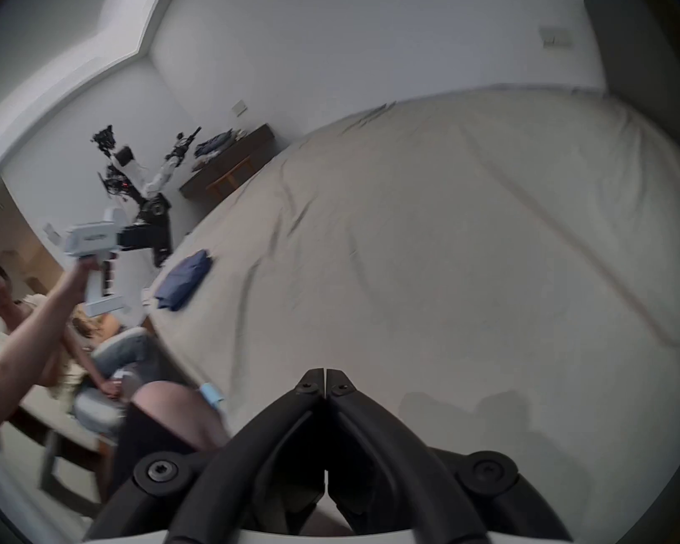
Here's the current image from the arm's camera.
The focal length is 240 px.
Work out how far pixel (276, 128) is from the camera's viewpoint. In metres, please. About 1.596 metres
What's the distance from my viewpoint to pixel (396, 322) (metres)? About 0.248 metres
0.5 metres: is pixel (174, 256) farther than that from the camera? Yes
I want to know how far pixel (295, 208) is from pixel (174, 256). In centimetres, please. About 73.1 centimetres
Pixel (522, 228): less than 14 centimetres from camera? No
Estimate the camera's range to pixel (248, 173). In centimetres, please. About 169.8 centimetres
